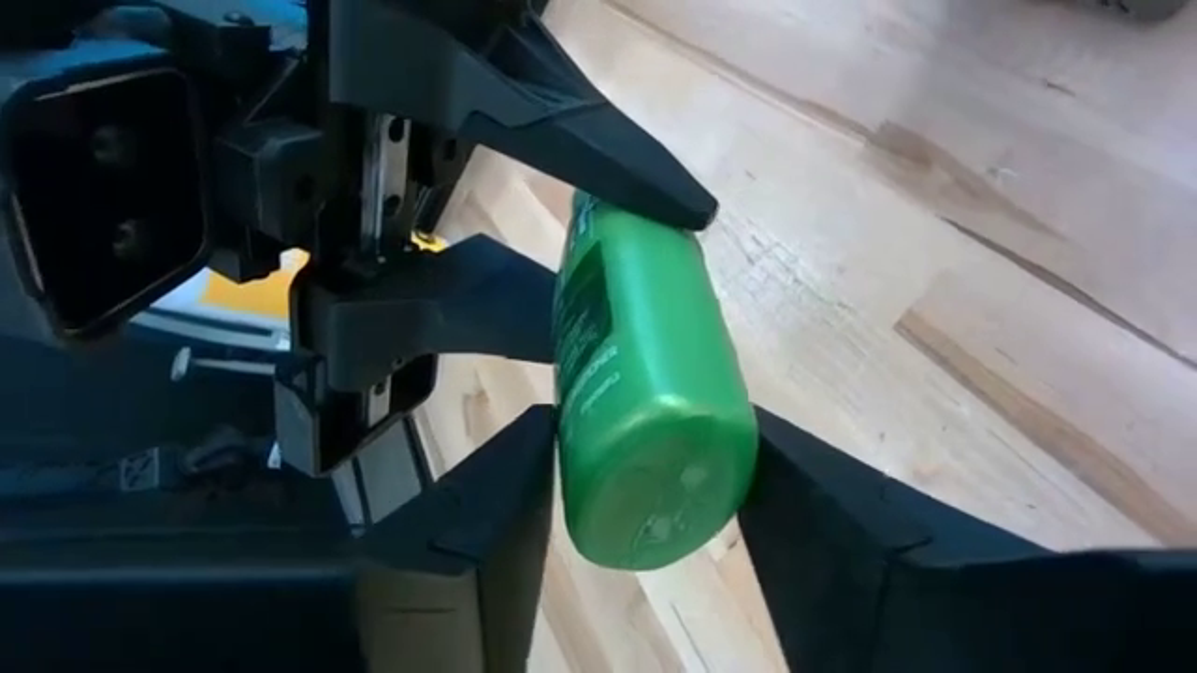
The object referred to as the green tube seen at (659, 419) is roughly 61 millimeters long.
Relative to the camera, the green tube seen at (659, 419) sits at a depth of 78 millimeters.
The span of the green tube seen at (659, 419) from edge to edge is 28 millimeters.
